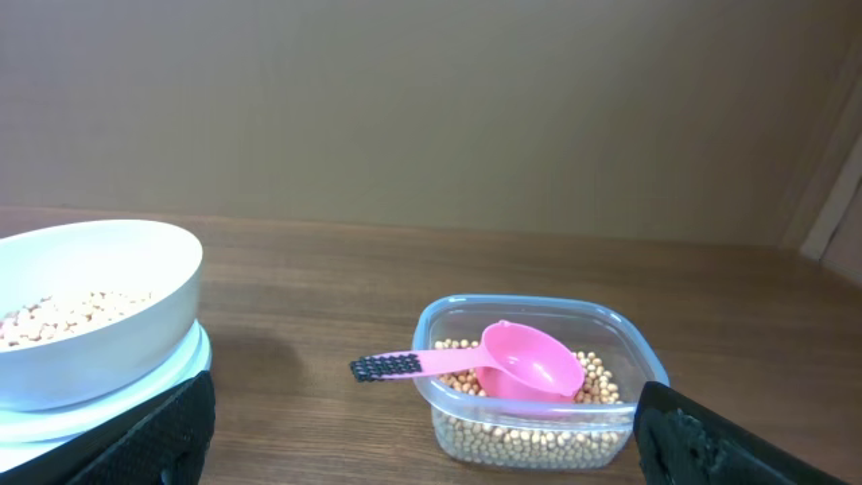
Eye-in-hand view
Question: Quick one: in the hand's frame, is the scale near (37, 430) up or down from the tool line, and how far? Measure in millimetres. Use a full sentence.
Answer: In gripper coordinates, the vertical correction needed to align with the scale near (37, 430) is 134mm down.

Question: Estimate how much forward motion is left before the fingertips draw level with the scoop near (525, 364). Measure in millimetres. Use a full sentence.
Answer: The fingertips would draw even with the scoop near (525, 364) after a forward move of 184mm.

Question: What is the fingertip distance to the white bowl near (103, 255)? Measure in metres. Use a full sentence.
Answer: Distance from the claw tips to the white bowl near (103, 255) is estimated at 0.376m.

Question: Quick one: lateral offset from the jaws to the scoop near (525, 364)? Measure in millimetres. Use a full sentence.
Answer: The lateral move that lines the hand up with the scoop near (525, 364) is 72mm to the right.

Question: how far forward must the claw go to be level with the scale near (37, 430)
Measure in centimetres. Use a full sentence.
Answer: Along the tool axis, the scale near (37, 430) sits beyond the tool tip by 11.1cm.

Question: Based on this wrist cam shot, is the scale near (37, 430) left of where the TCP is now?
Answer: yes

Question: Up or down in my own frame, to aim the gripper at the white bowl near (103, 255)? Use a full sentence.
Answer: For pointing at the white bowl near (103, 255), the required vertical shift in the gripper frame is down.

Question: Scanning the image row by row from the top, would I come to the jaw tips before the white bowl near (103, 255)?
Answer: No.

